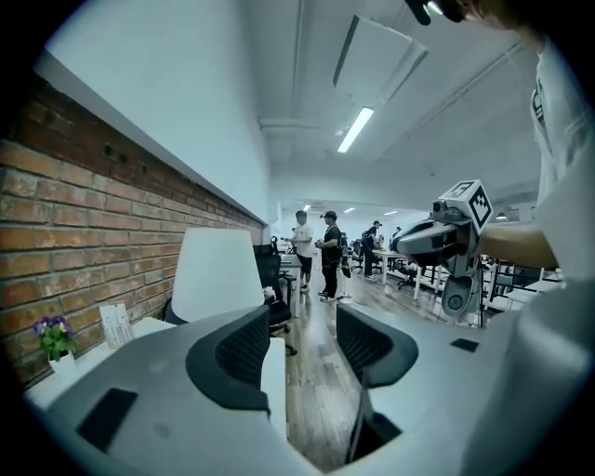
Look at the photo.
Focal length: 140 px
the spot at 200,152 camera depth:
0.58 meters.
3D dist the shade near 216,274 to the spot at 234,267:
0.04 meters.
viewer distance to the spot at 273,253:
1.78 meters.
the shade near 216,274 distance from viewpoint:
0.23 meters.
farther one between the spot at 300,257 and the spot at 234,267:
The spot at 300,257.
